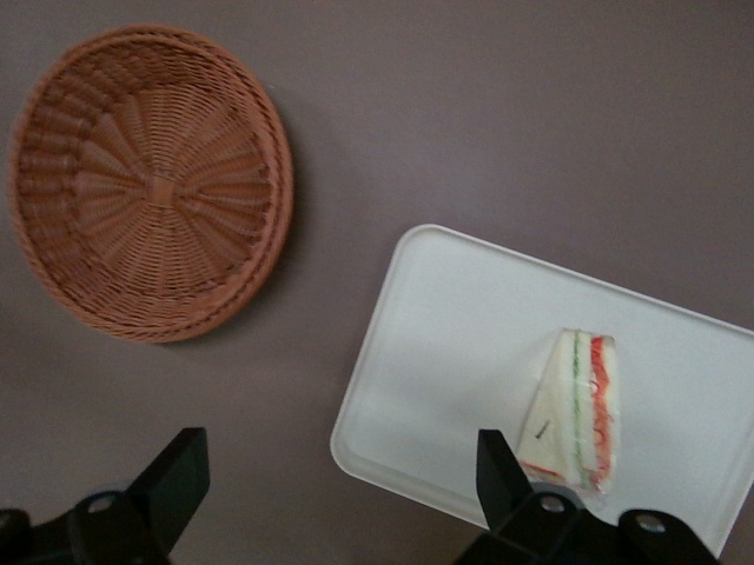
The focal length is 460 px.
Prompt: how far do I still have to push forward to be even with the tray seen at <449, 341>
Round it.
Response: Around 28 cm to go.

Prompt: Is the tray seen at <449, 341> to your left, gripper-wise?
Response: no

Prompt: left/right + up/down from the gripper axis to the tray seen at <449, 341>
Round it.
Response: Shift 8 cm to the right and 5 cm down.

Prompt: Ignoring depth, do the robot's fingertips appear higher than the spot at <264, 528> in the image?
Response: Yes.

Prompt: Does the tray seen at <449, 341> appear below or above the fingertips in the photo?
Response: In the photo, the tray seen at <449, 341> is above the fingertips.

